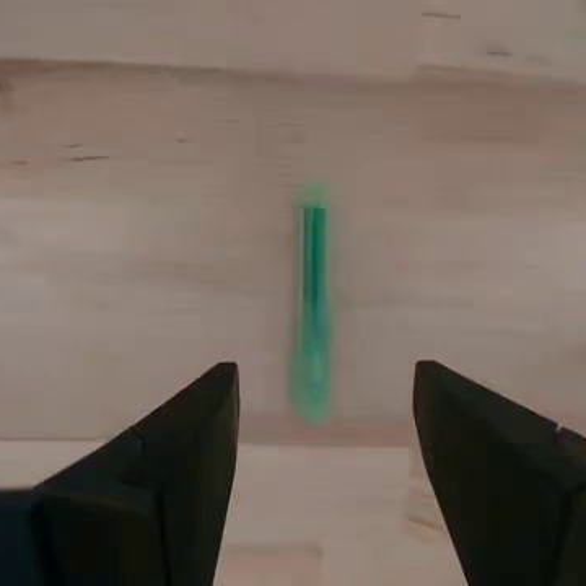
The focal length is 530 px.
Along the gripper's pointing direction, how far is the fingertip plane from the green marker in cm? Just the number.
8.8
